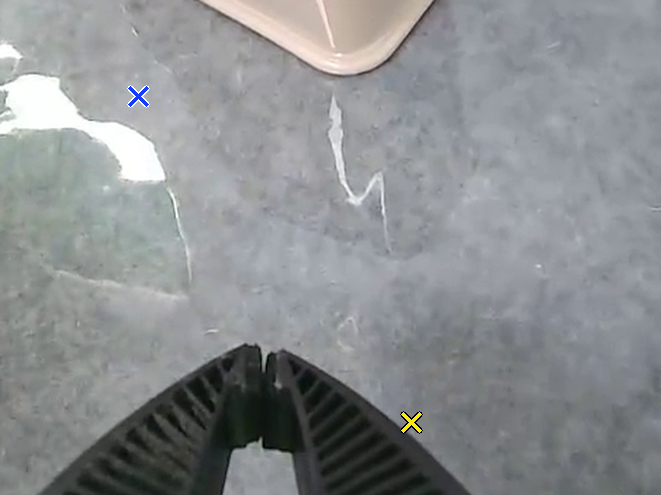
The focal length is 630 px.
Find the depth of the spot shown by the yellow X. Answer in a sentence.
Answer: Its depth is about 17.7 cm.
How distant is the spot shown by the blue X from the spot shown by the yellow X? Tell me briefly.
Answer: About 14.5 cm.
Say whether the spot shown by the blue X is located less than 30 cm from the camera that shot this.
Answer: Yes
